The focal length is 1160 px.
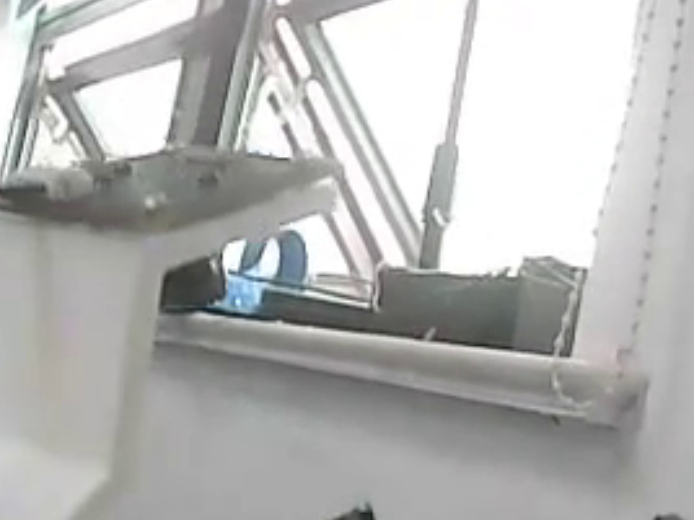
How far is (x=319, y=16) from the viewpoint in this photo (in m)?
1.62

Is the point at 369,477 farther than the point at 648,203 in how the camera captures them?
Yes

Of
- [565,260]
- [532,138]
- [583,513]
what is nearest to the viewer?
[583,513]

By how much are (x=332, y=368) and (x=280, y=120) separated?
2.817 ft

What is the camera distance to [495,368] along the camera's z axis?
0.71 meters

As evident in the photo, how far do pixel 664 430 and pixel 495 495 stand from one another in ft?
0.46

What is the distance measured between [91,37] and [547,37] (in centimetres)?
150.1

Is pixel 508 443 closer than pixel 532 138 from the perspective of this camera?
Yes

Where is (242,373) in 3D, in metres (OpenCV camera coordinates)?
(-0.092, 0.101, 1.047)

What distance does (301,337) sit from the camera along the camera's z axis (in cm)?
92.0

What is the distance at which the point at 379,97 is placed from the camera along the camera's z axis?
4.807 feet

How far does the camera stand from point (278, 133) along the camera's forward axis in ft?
5.58

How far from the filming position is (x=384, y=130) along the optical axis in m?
1.46

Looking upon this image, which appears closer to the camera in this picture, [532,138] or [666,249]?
[666,249]

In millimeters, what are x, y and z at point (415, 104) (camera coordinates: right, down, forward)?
(82, -185, 1395)

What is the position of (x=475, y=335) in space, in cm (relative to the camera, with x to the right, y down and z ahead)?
(8.7, 5.1, 79.3)

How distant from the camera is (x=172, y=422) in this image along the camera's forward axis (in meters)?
1.14

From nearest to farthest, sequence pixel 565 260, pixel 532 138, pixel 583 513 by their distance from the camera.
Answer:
pixel 583 513 < pixel 565 260 < pixel 532 138

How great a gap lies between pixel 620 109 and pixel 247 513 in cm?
47.3

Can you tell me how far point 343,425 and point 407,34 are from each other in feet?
2.18

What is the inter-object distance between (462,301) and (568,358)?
162 millimetres

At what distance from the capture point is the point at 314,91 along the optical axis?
5.325ft

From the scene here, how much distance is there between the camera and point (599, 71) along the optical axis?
1.04m
